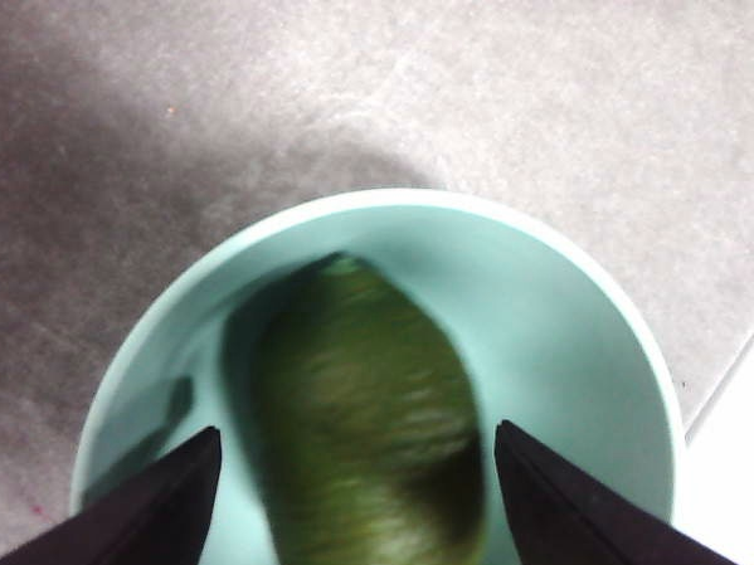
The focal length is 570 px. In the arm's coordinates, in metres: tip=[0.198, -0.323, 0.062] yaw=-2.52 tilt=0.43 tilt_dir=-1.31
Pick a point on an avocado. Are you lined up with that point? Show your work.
Avocado: at (366, 414)
Going straight down, the gripper lands at: (365, 440)
Error right in the image ≈ -0.001 m
Error up in the image ≈ 0.007 m
Image right, in the arm's axes = (cos(yaw), sin(yaw)) = (cos(-2.52), sin(-2.52)) = (-0.813, -0.582)
Image up, in the arm's axes = (-sin(yaw), cos(yaw)) = (0.582, -0.813)
Move = error right * image right + error up * image up = -0.001 * (-0.813, -0.582) + 0.007 * (0.582, -0.813) = (0.005, -0.005) m
New position = tip + move = (0.198, -0.323) + (0.005, -0.005) = (0.203, -0.328) m
Length of the move = sqrt(0.005^2 + (-0.005)^2) = 0.007 m
Lined up (within 0.02 m)? 0.007 < 0.02, so yes
